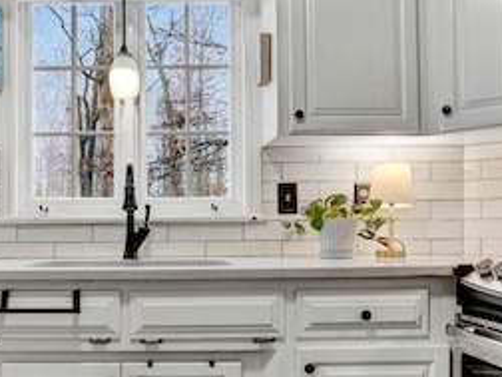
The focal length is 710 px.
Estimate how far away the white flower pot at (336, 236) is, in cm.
251.6
